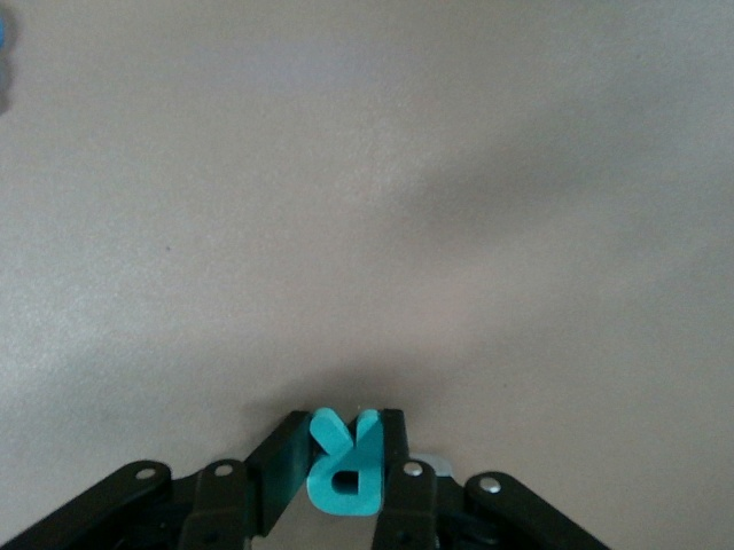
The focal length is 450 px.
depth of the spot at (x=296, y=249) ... 15.3 cm
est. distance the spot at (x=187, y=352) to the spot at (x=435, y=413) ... 8.9 cm
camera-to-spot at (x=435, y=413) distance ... 15.9 cm
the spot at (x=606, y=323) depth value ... 16.2 cm
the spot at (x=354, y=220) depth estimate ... 15.4 cm
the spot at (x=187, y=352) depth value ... 15.2 cm
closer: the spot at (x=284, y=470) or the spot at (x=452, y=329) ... The spot at (x=284, y=470)
